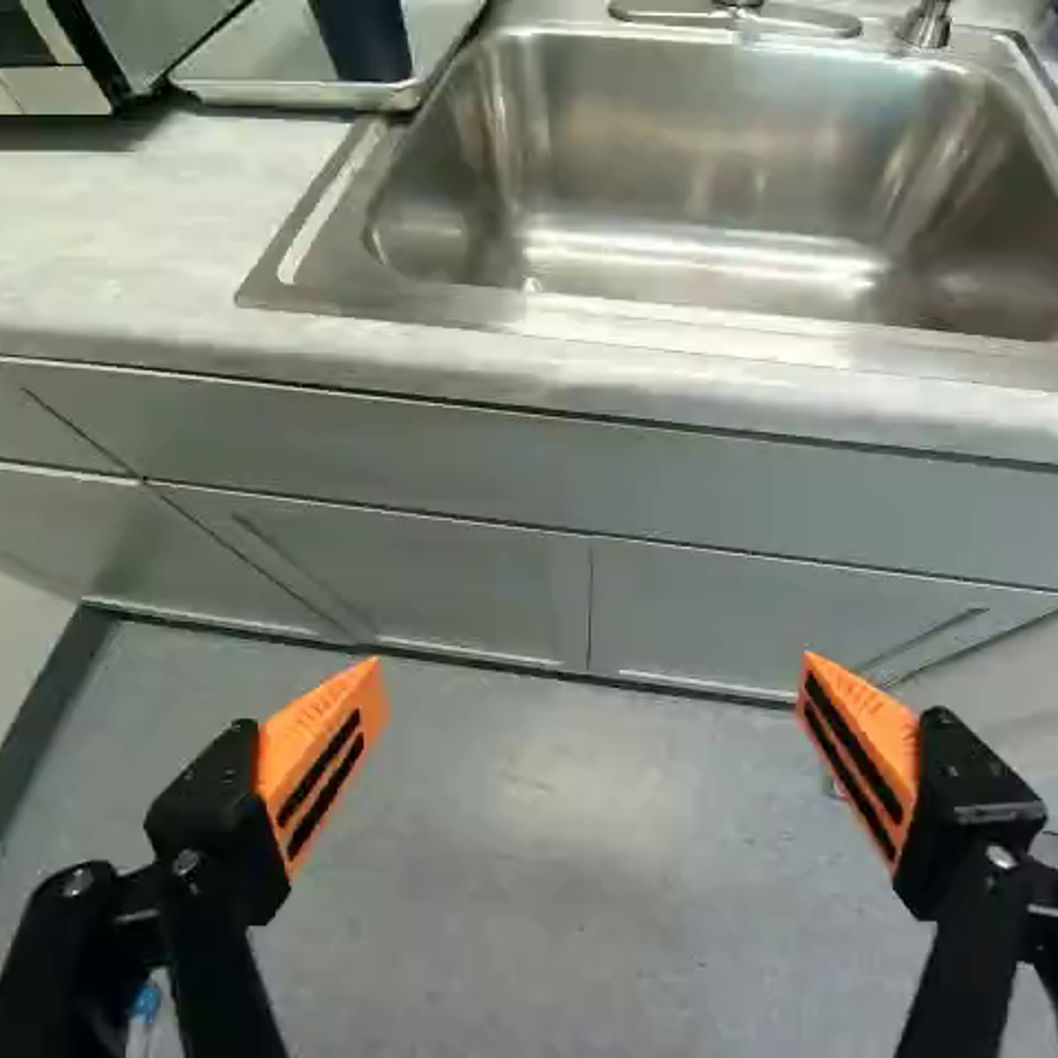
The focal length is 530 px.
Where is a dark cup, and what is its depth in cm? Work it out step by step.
Location: (364, 36)
Edge pixels: (322, 41), (406, 41)
Size in the image = 406 - 322 = 84 px
Actual size: about 6.9 cm
Depth = focal length * actual size / size in the image = 530 * 6.9 / 84 = 43.5 cm
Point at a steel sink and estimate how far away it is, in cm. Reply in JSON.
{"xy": [743, 331], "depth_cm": 32.1}
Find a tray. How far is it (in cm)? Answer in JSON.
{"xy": [270, 54], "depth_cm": 51.2}
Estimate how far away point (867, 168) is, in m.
0.577
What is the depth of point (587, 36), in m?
0.528
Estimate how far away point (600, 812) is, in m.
0.948
